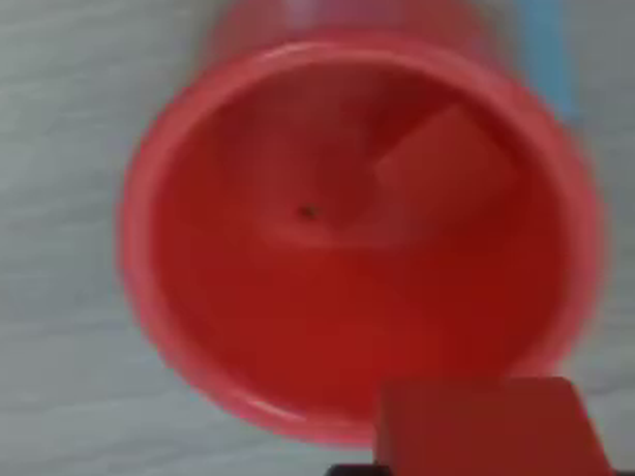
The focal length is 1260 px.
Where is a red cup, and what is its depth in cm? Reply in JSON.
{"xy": [356, 212], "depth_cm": 32.0}
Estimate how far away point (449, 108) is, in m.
0.302
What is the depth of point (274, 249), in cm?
31.9
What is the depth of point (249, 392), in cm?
26.7
